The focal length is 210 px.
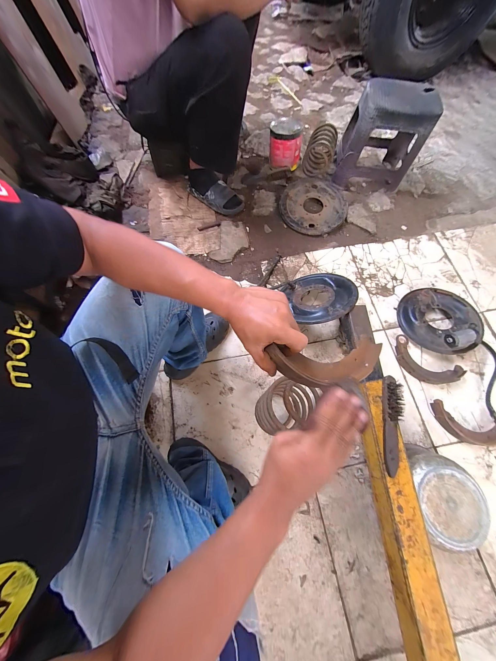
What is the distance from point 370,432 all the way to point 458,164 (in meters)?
1.445

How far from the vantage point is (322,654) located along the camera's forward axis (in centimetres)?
53.0

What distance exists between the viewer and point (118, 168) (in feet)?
3.391

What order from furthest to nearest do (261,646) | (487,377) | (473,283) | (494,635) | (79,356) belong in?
(473,283) > (487,377) > (494,635) > (79,356) > (261,646)

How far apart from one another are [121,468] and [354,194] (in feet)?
4.377

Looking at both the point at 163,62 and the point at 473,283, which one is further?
the point at 473,283

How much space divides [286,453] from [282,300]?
0.617 ft

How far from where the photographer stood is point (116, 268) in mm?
277

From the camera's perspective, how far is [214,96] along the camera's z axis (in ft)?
1.938

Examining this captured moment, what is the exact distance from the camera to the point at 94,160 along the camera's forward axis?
1.004 m

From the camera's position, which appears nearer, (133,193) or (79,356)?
(79,356)

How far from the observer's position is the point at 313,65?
139.8 cm

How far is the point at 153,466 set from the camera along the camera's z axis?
0.347 metres

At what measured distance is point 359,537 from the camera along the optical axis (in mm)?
600

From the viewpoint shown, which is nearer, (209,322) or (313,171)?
(209,322)

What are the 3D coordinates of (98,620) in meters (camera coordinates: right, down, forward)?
(-0.175, 0.340, 0.251)

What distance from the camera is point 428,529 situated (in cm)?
50.6

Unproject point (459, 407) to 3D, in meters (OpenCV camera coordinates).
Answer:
(0.700, 0.253, 0.709)

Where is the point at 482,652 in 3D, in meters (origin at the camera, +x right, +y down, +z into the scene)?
(0.571, 0.782, 0.521)

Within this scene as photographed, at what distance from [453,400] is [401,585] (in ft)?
1.775

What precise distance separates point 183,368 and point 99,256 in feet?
1.458

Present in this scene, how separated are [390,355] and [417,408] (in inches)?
7.46

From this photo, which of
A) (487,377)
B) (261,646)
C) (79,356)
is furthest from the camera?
(487,377)
